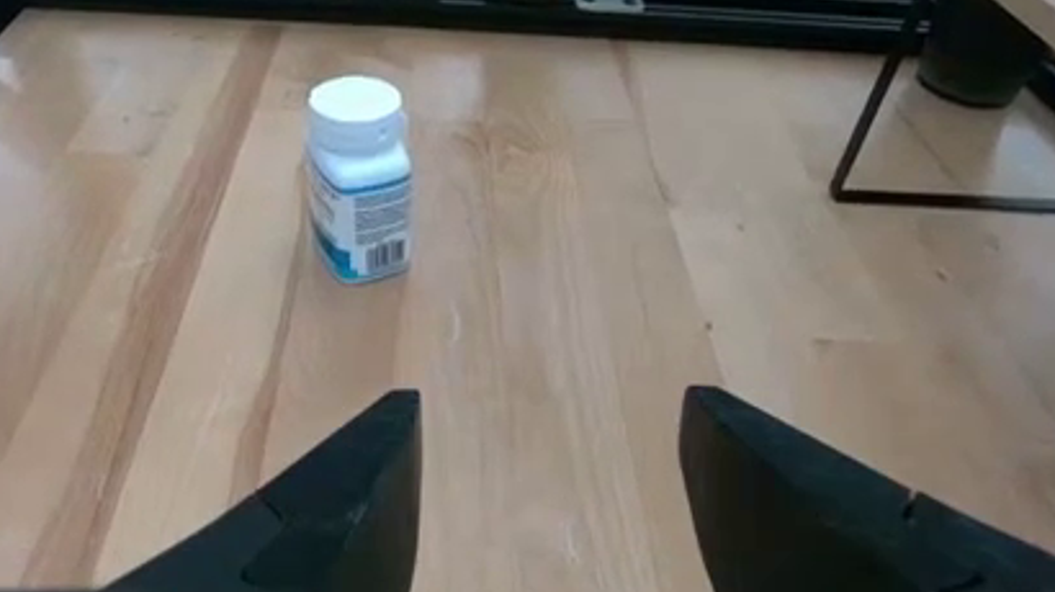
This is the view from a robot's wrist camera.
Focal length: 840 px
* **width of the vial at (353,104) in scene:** 1.8in
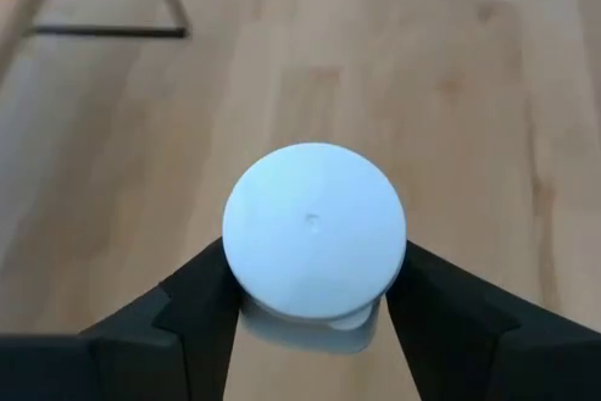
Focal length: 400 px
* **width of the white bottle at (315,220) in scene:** 1.5in
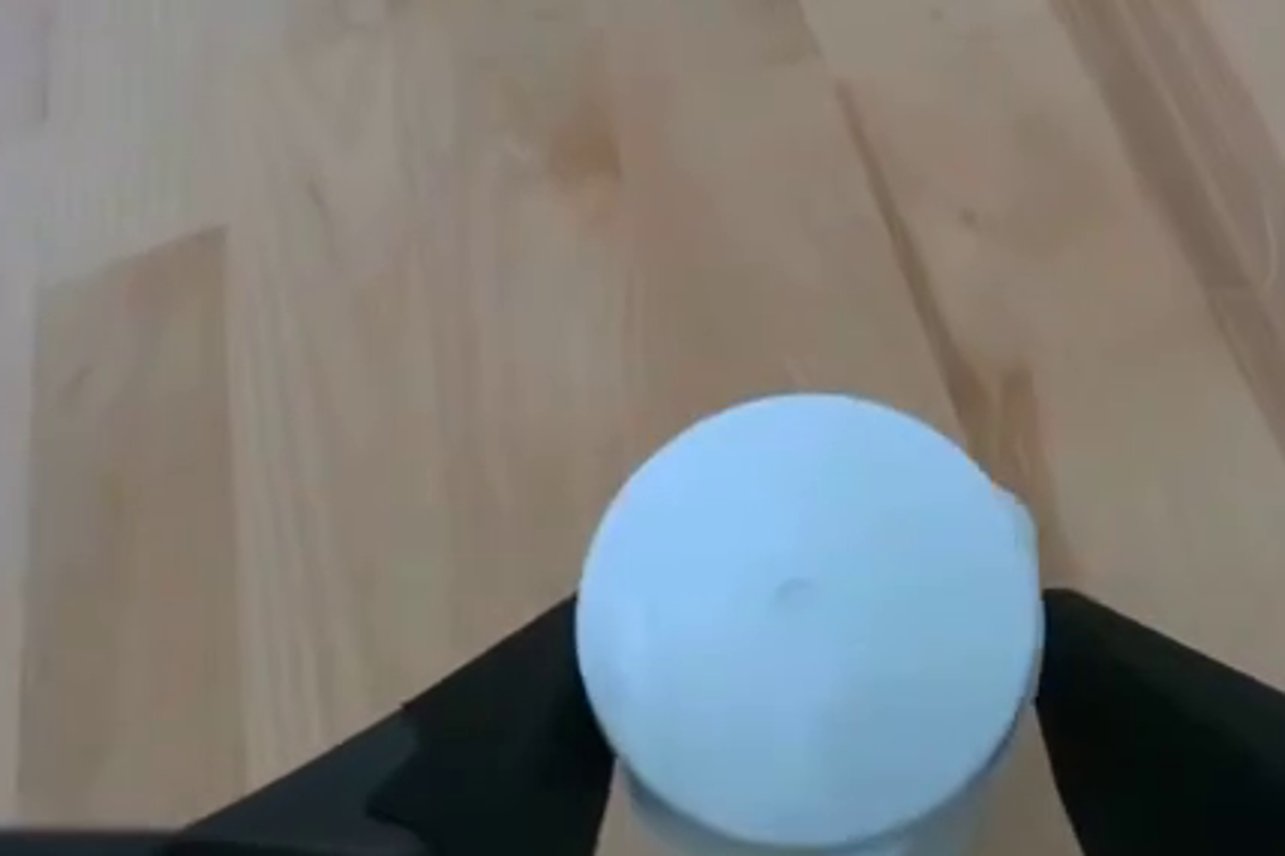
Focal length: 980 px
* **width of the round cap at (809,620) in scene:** 1.5in
